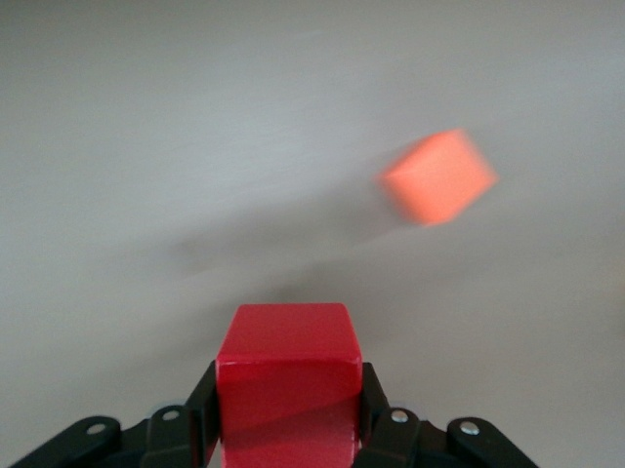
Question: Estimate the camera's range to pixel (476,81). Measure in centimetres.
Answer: Approx. 31.0 cm.

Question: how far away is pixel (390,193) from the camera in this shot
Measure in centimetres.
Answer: Approx. 31.4 cm.

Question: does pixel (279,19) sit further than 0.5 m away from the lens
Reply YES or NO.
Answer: NO.

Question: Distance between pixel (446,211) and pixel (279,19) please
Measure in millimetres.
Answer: Approx. 193 mm.

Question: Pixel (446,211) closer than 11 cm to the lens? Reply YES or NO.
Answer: NO.

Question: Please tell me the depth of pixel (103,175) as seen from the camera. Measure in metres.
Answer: Approx. 0.290 m.

